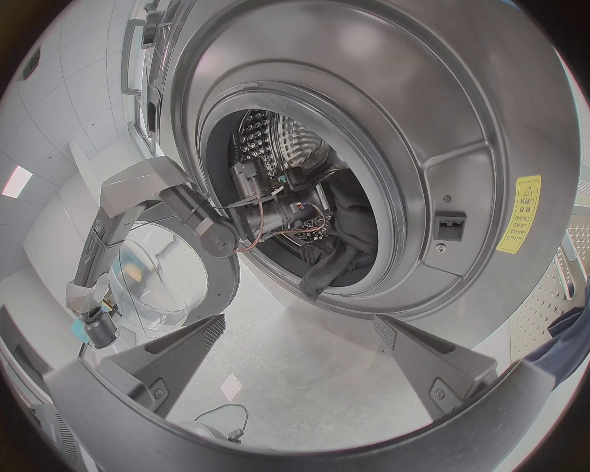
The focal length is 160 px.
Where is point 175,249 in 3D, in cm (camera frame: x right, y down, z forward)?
(-26.8, 3.0, 30.1)

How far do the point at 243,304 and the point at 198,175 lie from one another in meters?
0.698

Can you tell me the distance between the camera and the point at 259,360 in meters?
0.498

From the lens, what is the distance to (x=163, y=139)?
244 millimetres

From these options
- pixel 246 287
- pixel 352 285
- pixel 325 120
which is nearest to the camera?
pixel 325 120

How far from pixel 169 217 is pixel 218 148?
199 millimetres

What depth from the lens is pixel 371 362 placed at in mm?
357

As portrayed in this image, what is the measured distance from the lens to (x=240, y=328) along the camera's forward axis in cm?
65.5

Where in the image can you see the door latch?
[449,227]

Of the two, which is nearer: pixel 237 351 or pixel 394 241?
pixel 394 241

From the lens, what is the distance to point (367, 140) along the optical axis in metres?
0.083

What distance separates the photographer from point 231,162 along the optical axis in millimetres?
262

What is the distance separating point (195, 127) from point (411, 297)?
13.73 inches

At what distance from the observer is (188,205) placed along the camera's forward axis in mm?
191

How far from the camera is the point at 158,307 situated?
0.332m

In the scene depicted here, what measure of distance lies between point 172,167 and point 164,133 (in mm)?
131

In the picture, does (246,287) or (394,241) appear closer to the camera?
(394,241)

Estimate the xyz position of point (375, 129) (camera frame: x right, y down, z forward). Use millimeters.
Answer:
(46, -62, 77)

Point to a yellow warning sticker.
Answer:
(520,211)
